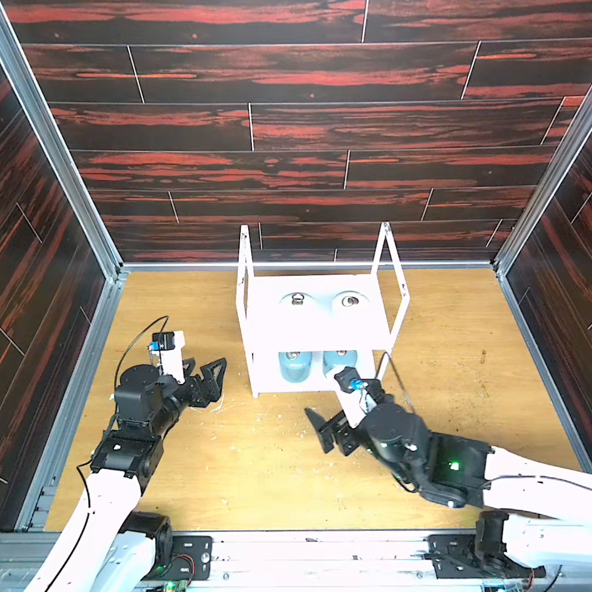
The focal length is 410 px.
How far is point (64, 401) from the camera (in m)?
1.007
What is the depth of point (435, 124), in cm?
90.6
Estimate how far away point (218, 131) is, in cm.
91.4
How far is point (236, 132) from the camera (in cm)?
90.7
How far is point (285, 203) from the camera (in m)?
1.050
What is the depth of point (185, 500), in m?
0.824
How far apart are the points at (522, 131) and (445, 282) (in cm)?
42.7
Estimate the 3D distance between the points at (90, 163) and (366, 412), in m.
0.874
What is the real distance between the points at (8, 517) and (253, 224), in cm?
87.3
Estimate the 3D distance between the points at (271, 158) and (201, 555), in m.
0.851
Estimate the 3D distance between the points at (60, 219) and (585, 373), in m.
1.283
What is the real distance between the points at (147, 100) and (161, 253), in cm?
47.4
